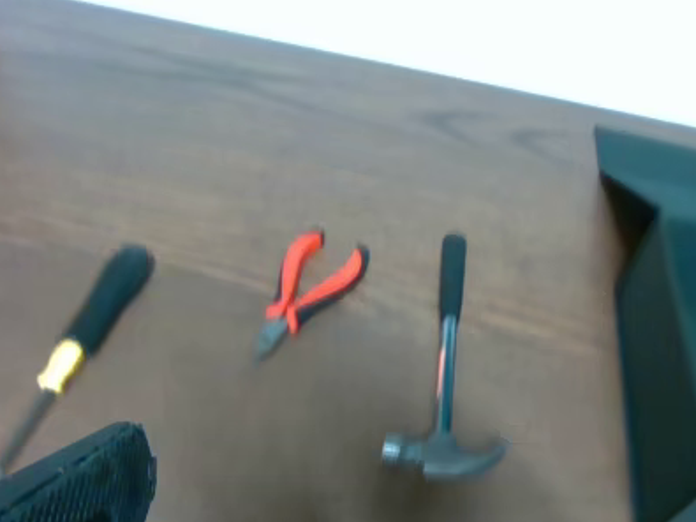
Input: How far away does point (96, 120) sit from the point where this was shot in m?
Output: Approx. 0.507 m
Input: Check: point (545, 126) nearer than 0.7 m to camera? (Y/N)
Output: Y
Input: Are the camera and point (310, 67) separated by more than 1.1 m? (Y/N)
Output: N
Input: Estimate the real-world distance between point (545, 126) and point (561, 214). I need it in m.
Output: Approx. 0.139 m
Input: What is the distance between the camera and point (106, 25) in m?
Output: Approx. 0.630 m
